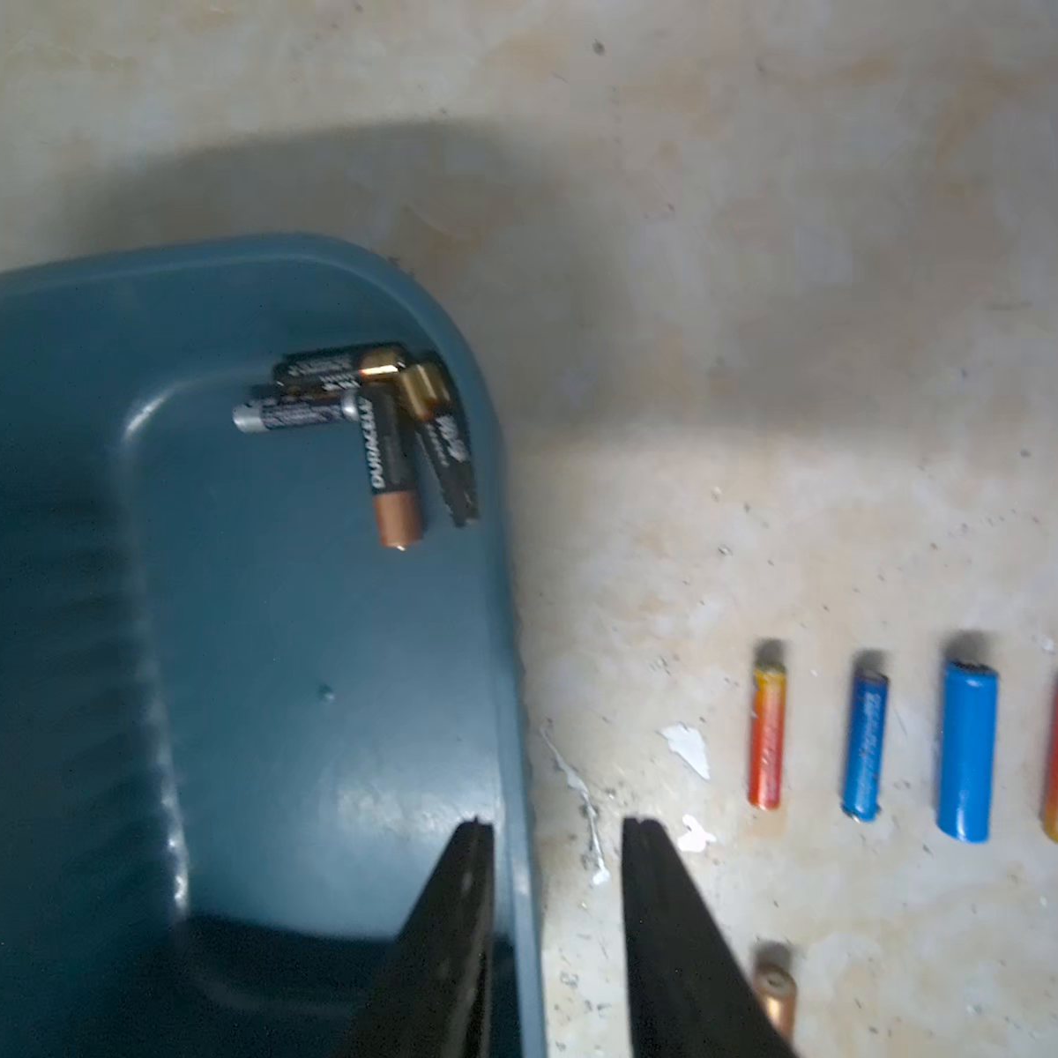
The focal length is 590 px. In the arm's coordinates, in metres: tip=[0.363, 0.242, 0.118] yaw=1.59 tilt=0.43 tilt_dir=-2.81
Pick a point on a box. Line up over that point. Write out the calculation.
Box: at (52, 597)
Spot straight below the gripper: (576, 664)
Error right in the image ≈ -0.166 m
Error up in the image ≈ 0.021 m
Image right, in the arm's axes = (cos(yaw), sin(yaw)) = (cos(1.59), sin(1.59)) = (-0.019, 1.000)
Image up, in the arm's axes = (-sin(yaw), cos(yaw)) = (-1.000, -0.019)
Move = error right * image right + error up * image up = -0.166 * (-0.019, 1.000) + 0.021 * (-1.000, -0.019) = (-0.018, -0.166) m
Goal = tip + move = (0.363, 0.242) + (-0.018, -0.166) = (0.345, 0.076) m
Length of the move = sqrt((-0.018)^2 + (-0.166)^2) = 0.167 m
Already lined up (within 0.02 m)? 0.167 >= 0.02, so no
